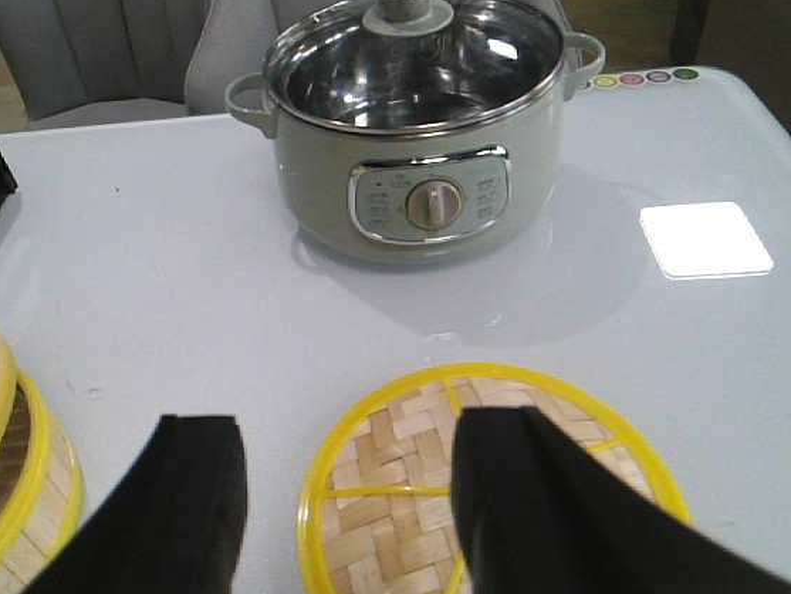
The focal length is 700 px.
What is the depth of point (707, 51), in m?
1.546
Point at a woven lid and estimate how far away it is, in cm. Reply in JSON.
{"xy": [405, 537], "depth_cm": 38.5}
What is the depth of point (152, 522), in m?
0.080
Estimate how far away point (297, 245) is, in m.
0.627
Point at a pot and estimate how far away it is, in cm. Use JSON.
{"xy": [429, 132], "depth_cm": 48.2}
